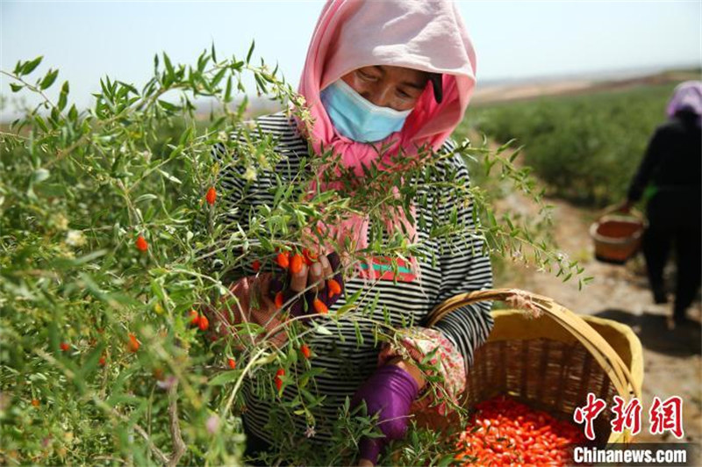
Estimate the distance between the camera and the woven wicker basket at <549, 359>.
The depth is 1.60m.
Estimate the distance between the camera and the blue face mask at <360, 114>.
The depth is 1.35m.
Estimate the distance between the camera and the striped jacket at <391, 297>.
The depth is 1.37m.
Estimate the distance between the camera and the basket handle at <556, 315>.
The depth is 1.27m.
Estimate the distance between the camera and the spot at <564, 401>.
The depth is 1.59m.
